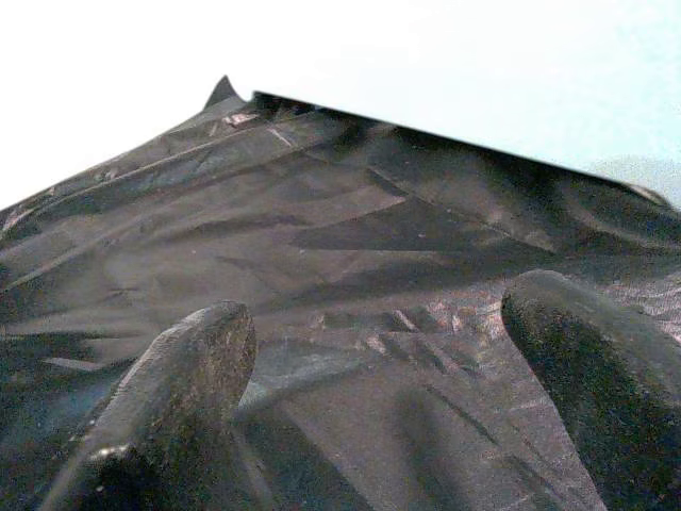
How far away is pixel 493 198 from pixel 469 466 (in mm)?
169

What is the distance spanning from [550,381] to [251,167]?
0.325 m

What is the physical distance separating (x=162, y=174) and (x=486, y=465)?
356 millimetres

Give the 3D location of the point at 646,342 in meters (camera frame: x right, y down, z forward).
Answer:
(0.047, 0.013, 0.066)

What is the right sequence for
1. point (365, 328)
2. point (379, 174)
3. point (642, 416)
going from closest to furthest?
point (642, 416) → point (365, 328) → point (379, 174)

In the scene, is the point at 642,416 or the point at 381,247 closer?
the point at 642,416

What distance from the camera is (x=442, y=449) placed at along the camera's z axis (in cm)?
17.4

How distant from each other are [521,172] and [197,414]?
0.272m

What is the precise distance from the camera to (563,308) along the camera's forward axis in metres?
0.081

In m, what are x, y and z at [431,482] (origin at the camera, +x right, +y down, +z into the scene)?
(0.033, 0.087, 0.165)

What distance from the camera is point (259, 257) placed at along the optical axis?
0.939ft

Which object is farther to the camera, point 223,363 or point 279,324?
point 279,324

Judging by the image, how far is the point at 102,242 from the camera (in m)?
0.342

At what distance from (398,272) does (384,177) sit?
99 millimetres

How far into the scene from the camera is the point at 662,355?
0.209 ft

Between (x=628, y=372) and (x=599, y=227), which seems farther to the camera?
(x=599, y=227)

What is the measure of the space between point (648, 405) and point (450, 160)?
27.4 centimetres

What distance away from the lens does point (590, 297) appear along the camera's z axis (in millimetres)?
80

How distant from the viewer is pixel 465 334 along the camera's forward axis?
21.0 centimetres

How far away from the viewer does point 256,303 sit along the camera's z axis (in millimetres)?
254

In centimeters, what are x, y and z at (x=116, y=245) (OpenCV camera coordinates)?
(-17.8, -0.8, 33.4)

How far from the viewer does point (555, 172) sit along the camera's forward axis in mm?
279

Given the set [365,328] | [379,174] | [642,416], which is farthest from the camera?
[379,174]
